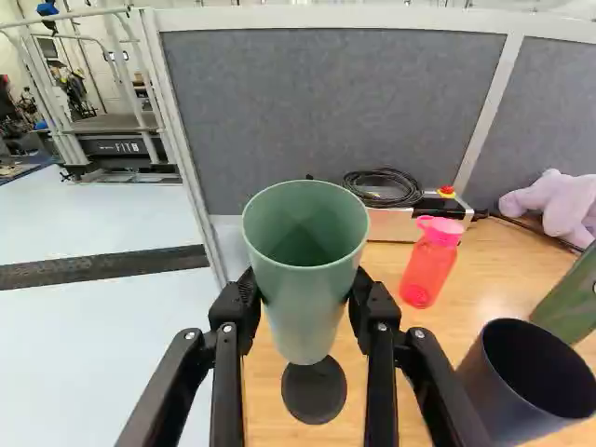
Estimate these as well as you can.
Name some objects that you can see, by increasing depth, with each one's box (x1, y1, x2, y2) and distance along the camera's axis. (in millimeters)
1. dark gray cup: [457, 318, 596, 446], 223 mm
2. black round disc: [281, 356, 347, 425], 299 mm
3. pink water bottle: [399, 215, 464, 308], 350 mm
4. metal control box: [367, 190, 474, 242], 540 mm
5. red emergency stop button: [438, 185, 455, 198], 572 mm
6. coiled black cable: [343, 168, 424, 209], 611 mm

